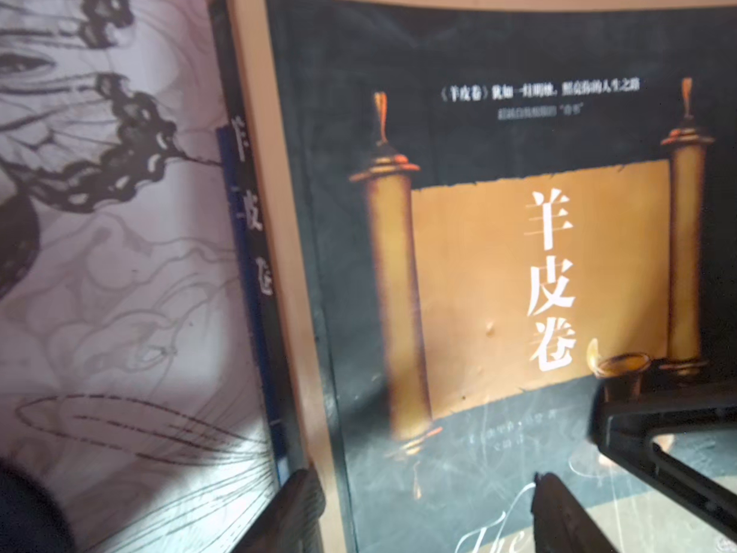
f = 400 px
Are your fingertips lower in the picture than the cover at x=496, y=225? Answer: Yes
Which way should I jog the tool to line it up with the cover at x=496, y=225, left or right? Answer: Right
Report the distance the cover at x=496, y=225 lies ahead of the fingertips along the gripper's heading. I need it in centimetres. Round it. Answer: Around 3 cm
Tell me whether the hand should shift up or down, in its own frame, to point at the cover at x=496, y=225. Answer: Up
